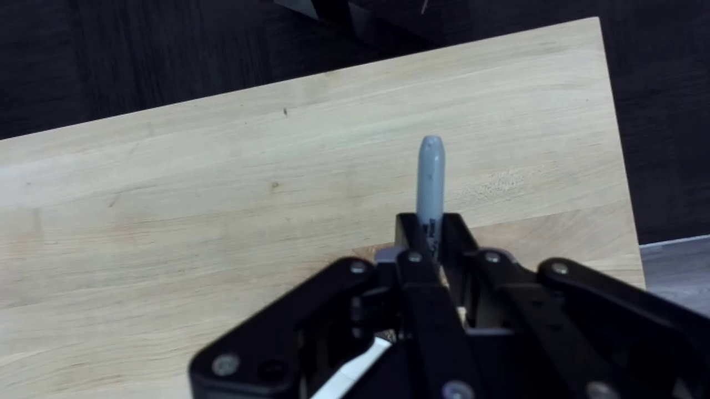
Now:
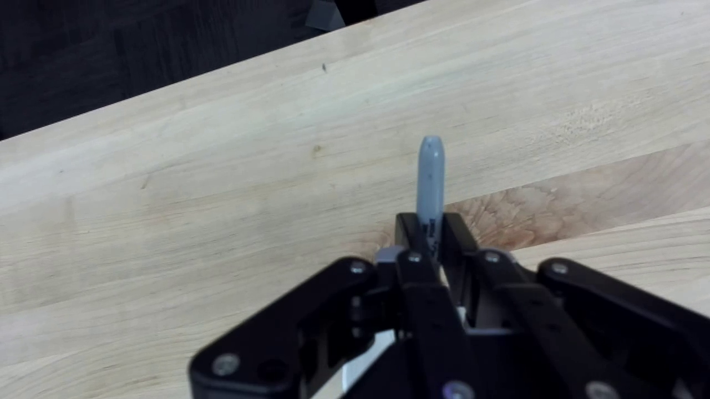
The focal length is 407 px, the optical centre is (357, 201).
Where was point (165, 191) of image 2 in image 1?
[132, 211]
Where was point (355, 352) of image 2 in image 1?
on the gripper
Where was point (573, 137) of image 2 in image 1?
[492, 195]
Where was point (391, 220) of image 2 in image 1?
[336, 253]
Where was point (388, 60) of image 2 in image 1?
[343, 112]
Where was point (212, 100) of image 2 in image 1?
[179, 130]
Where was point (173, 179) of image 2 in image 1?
[140, 200]
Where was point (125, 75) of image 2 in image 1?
[78, 33]
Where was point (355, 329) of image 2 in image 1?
on the gripper
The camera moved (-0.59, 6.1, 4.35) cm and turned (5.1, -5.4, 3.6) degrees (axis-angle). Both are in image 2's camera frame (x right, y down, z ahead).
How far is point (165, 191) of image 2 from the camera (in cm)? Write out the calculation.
Match in image 1: (132, 211)
Lens distortion: small
With the camera's turn undone = (132, 211) rotated by (-5.1, 5.4, -3.6) degrees = (180, 259)
Parallax in y = 259 - 191 = 68 px
Pixels from centre = 259 - 201 = 58 px
Depth = (focal length * move down - pixels from centre * move ahead) / parallax = (407 * 6.1 - 58 * 4.35) / 68 = (2482.7 - 252.3) / 68 = 2230.4 / 68 = 32.8 cm
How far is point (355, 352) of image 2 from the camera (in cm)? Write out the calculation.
Match in image 1: it moves with the camera, so can't triangulate
Depth by eye ~ 12.0 cm
